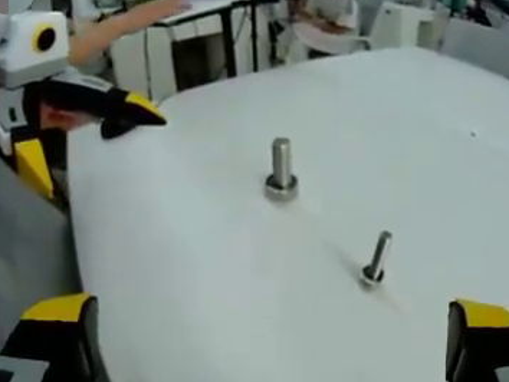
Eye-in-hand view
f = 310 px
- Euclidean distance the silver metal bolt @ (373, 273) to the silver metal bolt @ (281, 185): 5 in
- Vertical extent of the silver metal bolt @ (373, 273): 2 in
